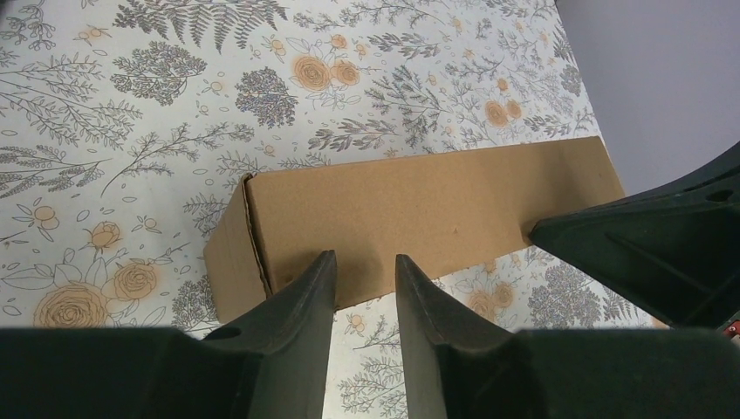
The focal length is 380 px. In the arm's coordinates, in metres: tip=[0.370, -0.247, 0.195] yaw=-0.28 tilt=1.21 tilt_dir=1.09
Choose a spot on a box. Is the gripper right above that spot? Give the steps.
Box: at (445, 209)
Going straight down, the gripper lands at: (355, 263)
Offset right in the picture ≈ 0.049 m
Offset up in the picture ≈ 0.031 m
Picture right, in the arm's axes = (cos(yaw), sin(yaw)) = (cos(-0.28), sin(-0.28)) = (0.961, -0.276)
Picture up, in the arm's axes = (-sin(yaw), cos(yaw)) = (0.276, 0.961)
Move = offset right · picture right + offset up · picture up = 0.049 · (0.961, -0.276) + 0.031 · (0.276, 0.961) = (0.056, 0.016) m
Goal = tip + move = (0.370, -0.247) + (0.056, 0.016) = (0.426, -0.231) m
Distance to move = √(0.056² + 0.016²) = 0.058 m
Lined up (within 0.02 m)? 0.058 ≥ 0.02, so no
